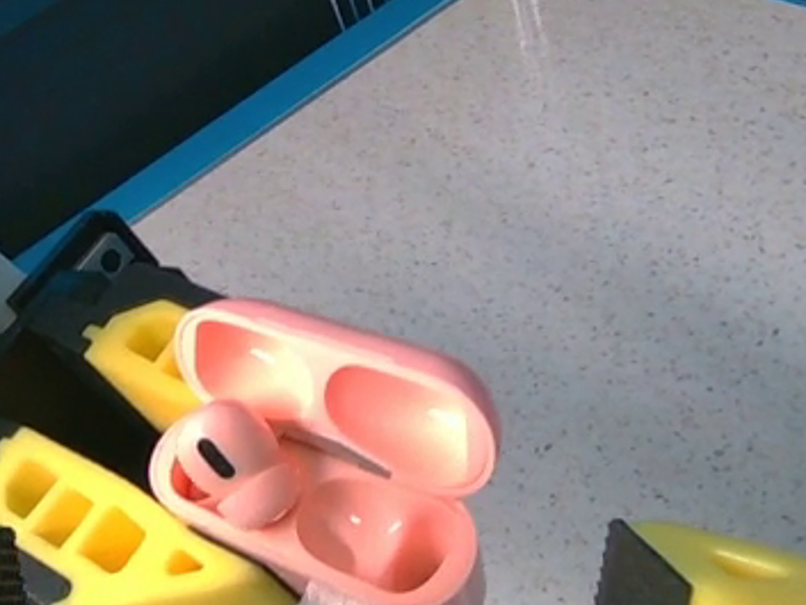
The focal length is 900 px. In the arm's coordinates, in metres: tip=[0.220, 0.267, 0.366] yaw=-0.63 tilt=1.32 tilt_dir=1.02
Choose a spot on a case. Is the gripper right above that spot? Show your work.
Case: pixel (384, 546)
Where the gripper would land: below the image
Error right in the image ≈ -0.001 m
Error up in the image ≈ 0.027 m
Image right, in the arm's axes = (cos(yaw), sin(yaw)) = (cos(-0.63), sin(-0.63)) = (0.808, -0.589)
Image up, in the arm's axes = (-sin(yaw), cos(yaw)) = (0.589, 0.808)
Move = error right × image right + error up × image up = -0.001 × (0.808, -0.589) + 0.027 × (0.589, 0.808) = (0.015, 0.022) m
Goal = tip + move = (0.220, 0.267) + (0.015, 0.022) = (0.235, 0.289) m
Length of the move = √(0.015² + 0.022²) = 0.027 m
Lined up (within 0.02 m)? 0.027 ≥ 0.02, so no
